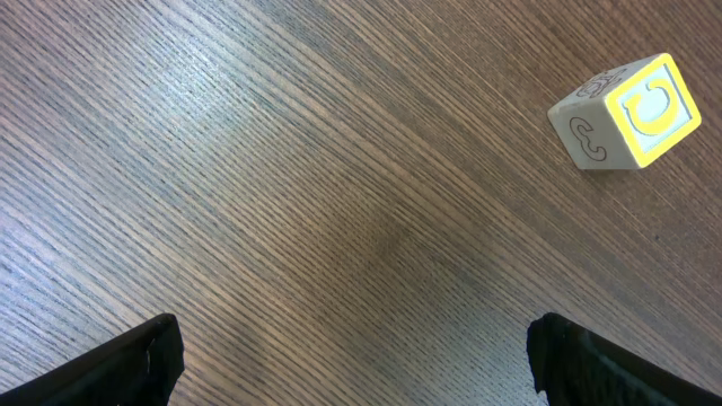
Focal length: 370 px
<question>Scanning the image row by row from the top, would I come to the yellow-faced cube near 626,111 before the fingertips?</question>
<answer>Yes.</answer>
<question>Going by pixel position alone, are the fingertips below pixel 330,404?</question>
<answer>No.</answer>
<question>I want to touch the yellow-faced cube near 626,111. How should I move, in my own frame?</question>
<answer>The move is 9.1 cm right, 4.6 cm up and 5.6 cm forward.</answer>
